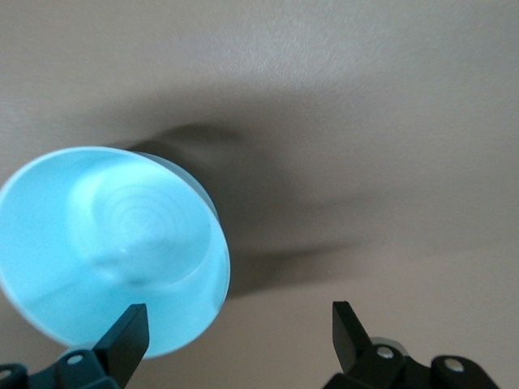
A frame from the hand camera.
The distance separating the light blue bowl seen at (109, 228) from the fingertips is 3.9 in.
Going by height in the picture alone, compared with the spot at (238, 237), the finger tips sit lower.
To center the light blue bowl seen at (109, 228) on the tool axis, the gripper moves 3.4 in left and 1.4 in up.
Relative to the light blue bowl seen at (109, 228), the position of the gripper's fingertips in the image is lower.
